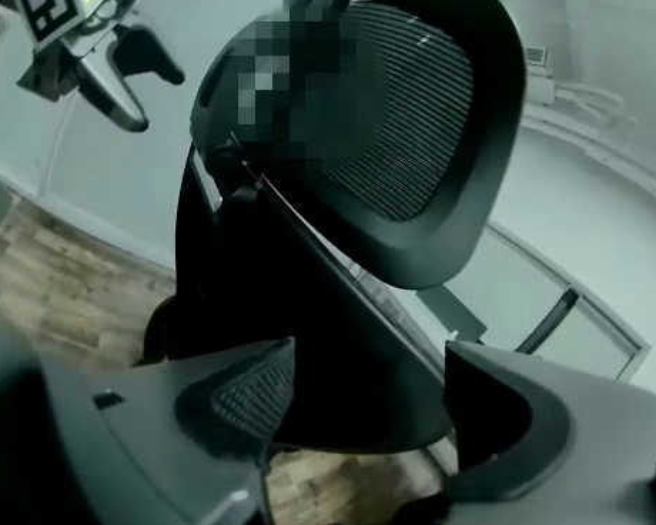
lens-to-pixel (498, 106) distance ... 0.08 metres
camera-to-pixel (542, 347) distance ... 1.24 metres
pixel (519, 284) / pixel (561, 207) distance ... 0.83 metres
pixel (556, 254) camera distance ... 1.20 metres
real distance pixel (496, 181) to pixel (556, 254) ... 2.10 metres
depth to pixel (496, 181) ... 0.10 metres
